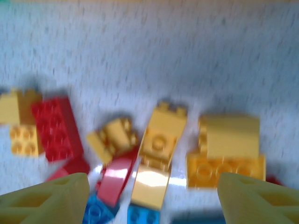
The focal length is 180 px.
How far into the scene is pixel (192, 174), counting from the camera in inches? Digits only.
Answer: 6.3
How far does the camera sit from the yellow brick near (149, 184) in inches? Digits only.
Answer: 6.9
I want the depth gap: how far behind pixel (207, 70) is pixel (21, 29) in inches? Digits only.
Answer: 1.0
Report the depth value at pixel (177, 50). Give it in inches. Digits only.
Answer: 6.6
